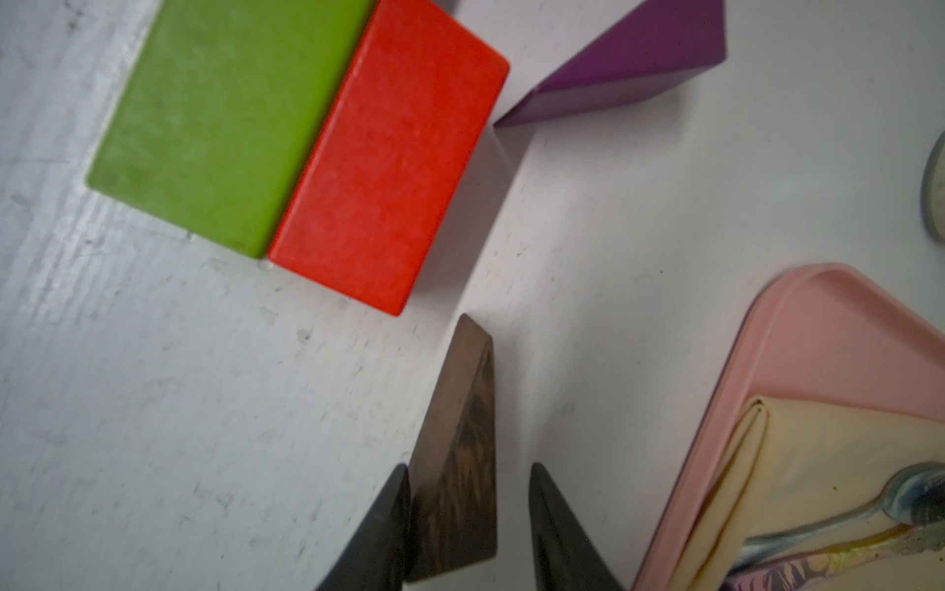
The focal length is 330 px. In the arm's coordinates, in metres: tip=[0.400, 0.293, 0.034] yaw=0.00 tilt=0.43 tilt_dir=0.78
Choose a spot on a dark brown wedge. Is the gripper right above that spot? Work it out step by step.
Dark brown wedge: pixel (455, 450)
Spot straight below the gripper: (472, 481)
Error right in the picture ≈ -0.007 m
Error up in the picture ≈ 0.016 m
Picture right, in the arm's axes = (cos(yaw), sin(yaw)) = (cos(0.00), sin(0.00)) = (1.000, 0.000)
Picture up, in the arm's axes = (-sin(yaw), cos(yaw)) = (0.000, 1.000)
Move = error right × picture right + error up × picture up = -0.007 × (1.000, 0.000) + 0.016 × (0.000, 1.000) = (-0.007, 0.016) m
Target = tip + move = (0.400, 0.293) + (-0.007, 0.016) = (0.393, 0.309) m
Distance to move = √((-0.007)² + 0.016²) = 0.017 m
Lined up (within 0.02 m)? 0.017 < 0.02, so yes
